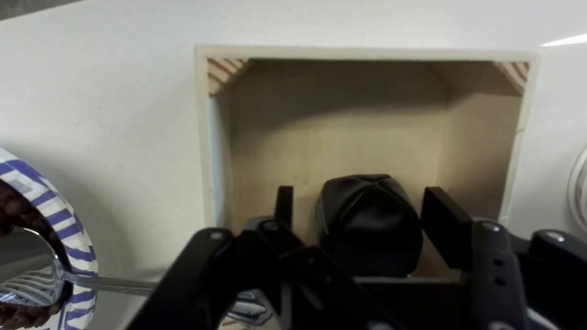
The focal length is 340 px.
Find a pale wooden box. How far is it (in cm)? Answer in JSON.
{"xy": [323, 113], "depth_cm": 19.1}
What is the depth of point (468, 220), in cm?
12.8
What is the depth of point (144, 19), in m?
0.171
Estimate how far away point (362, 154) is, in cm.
20.0
